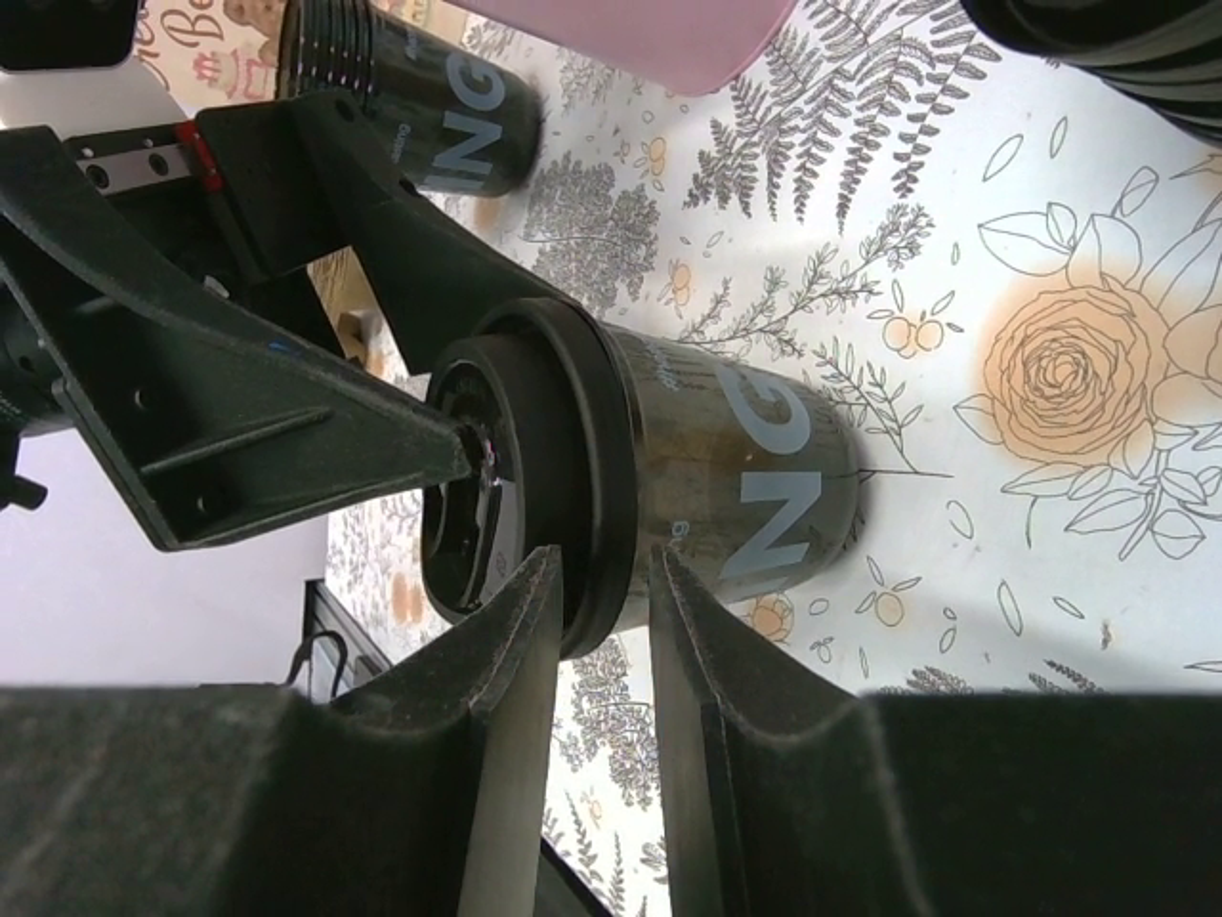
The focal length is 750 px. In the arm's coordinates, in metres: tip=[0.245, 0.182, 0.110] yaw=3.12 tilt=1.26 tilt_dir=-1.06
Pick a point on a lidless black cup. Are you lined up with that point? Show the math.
Lidless black cup: at (631, 444)
Going straight down, the gripper lands at: (612, 563)
Offset right in the picture ≈ 0.001 m
Offset up in the picture ≈ 0.024 m
Picture right, in the arm's axes = (cos(yaw), sin(yaw)) = (cos(3.12), sin(3.12)) = (-1.000, 0.022)
Picture up, in the arm's axes = (-sin(yaw), cos(yaw)) = (-0.022, -1.000)
Move = offset right × picture right + offset up × picture up = 0.001 × (-1.000, 0.022) + 0.024 × (-0.022, -1.000) = (-0.002, -0.024) m
Goal = tip + move = (0.245, 0.182) + (-0.002, -0.024) = (0.243, 0.158) m
Length of the move = √((-0.002)² + (-0.024)²) = 0.024 m
Lined up (within 0.02 m)? 0.024 ≥ 0.02, so no
